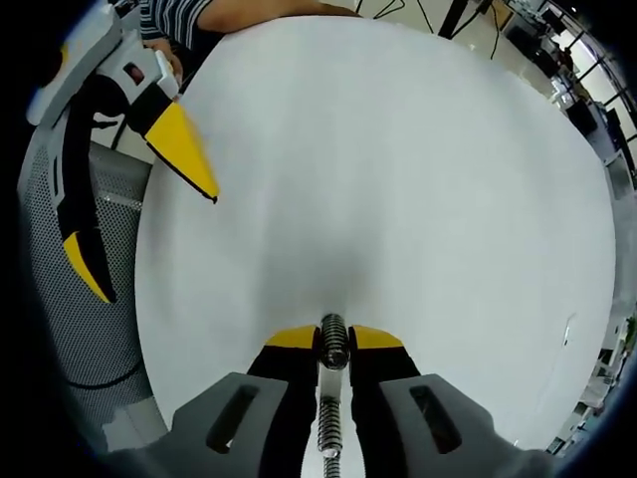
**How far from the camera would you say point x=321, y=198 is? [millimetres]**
Approximately 151 millimetres

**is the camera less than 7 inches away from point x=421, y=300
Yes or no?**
Yes

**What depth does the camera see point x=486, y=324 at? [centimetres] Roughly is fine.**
Approximately 14 centimetres

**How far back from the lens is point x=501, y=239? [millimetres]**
Approximately 146 millimetres

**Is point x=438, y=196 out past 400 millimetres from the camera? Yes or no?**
No

